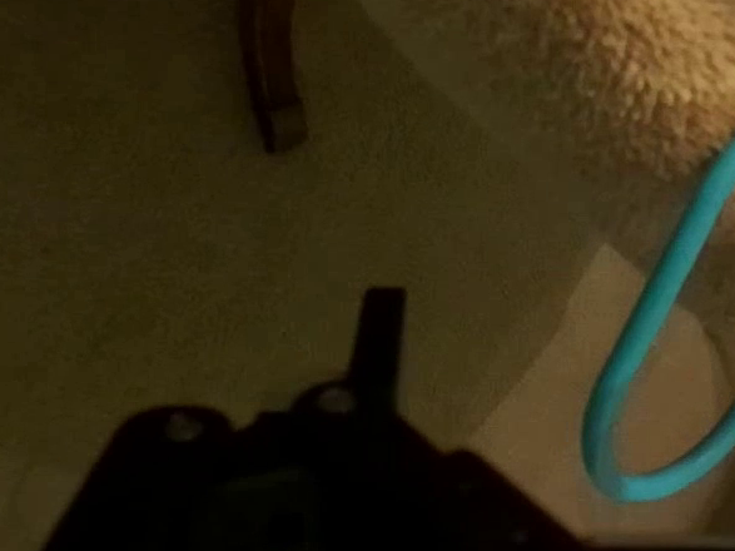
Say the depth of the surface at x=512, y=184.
Around 108.3 cm.
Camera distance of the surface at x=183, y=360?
Around 96.2 cm.
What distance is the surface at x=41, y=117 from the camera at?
Around 82.7 cm.
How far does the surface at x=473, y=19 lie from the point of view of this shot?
Around 16.5 cm.
